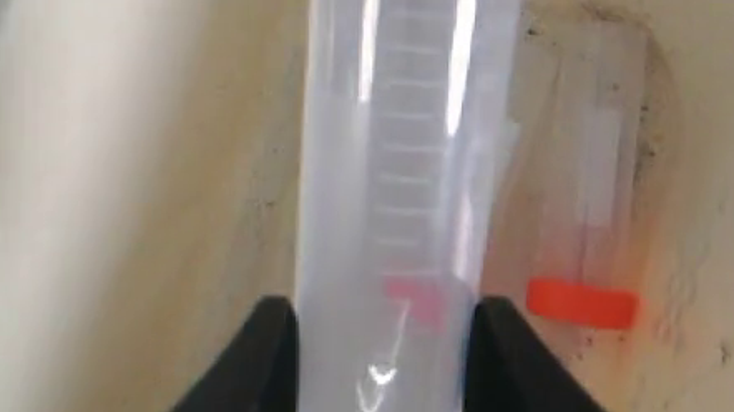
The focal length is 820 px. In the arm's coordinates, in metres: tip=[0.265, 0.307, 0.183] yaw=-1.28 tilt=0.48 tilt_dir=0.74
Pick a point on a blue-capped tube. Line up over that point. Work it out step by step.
Blue-capped tube: at (409, 145)
Going straight down, the gripper lands at: (384, 358)
Offset right in the image ≈ 0.005 m
Offset up in the image ≈ 0.031 m
Image right, in the arm's axes = (cos(yaw), sin(yaw)) = (cos(-1.28), sin(-1.28)) = (0.287, -0.958)
Image up, in the arm's axes = (-sin(yaw), cos(yaw)) = (0.958, 0.287)
Move = offset right · image right + offset up · image up = 0.005 · (0.287, -0.958) + 0.031 · (0.958, 0.287) = (0.031, 0.004) m
Target = tip + move = (0.265, 0.307) + (0.031, 0.004) = (0.296, 0.311) m
Distance to move = √(0.031² + 0.004²) = 0.031 m
Lined up before moving (within 0.02 m)? 0.031 ≥ 0.02, so no
